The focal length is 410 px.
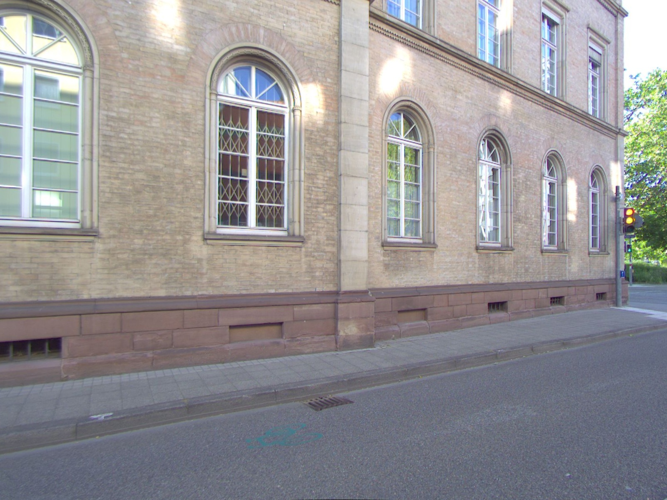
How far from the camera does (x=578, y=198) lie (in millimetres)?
12841

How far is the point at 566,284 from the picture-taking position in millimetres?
12116

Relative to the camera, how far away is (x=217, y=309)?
599cm

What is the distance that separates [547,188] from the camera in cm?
1250

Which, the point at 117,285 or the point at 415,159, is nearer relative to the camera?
the point at 117,285

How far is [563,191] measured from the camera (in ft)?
40.2

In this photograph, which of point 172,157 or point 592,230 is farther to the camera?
point 592,230

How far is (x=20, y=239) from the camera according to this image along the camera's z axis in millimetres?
5034

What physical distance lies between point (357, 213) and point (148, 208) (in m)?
3.27

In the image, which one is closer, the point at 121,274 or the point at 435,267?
the point at 121,274

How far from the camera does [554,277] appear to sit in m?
11.9

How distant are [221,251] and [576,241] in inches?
452

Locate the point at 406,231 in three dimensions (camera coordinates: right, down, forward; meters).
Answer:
(1.58, -0.39, 8.81)

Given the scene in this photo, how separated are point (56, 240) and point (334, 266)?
3895 millimetres

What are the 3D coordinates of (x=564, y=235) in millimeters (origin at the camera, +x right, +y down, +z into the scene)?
(7003, -435, 12262)

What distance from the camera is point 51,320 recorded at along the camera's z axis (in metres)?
5.09

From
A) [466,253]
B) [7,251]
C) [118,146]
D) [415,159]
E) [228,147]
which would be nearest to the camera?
[7,251]

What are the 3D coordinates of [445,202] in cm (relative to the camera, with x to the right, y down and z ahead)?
(246, -101, 900)

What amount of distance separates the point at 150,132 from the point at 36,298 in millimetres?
2484

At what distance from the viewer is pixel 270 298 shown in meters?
6.34

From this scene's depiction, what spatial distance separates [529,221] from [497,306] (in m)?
2.62

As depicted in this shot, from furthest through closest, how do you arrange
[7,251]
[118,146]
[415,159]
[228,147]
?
[415,159] > [228,147] > [118,146] > [7,251]

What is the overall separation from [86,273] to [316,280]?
3.24m
